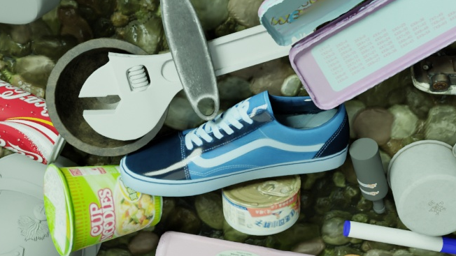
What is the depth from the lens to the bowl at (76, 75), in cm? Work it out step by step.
Edges: (49, 116), (165, 116)
True size parallel to the image plane ≈ 12.0 cm
Size in the image = 165 - 49 = 116 px
Focal length ≈ 640 px
Depth = focal length * true size / size in the image = 640 * 12.0 / 116 = 66.2 cm
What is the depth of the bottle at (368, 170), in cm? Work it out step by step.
Edges: (361, 138), (380, 213)
True size parallel to the image plane ≈ 8.5 cm
Size in the image = sqrt((380 - 361)^2 + (213 - 138)^2) = 77 px
Depth = focal length * true size / size in the image = 640 * 8.5 / 77 = 70.6 cm
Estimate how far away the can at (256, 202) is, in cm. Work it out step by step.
Edges: (222, 205), (300, 205)
True size parallel to the image plane ≈ 8.5 cm
Size in the image = 300 - 222 = 78 px
Depth = focal length * true size / size in the image = 640 * 8.5 / 78 = 69.7 cm
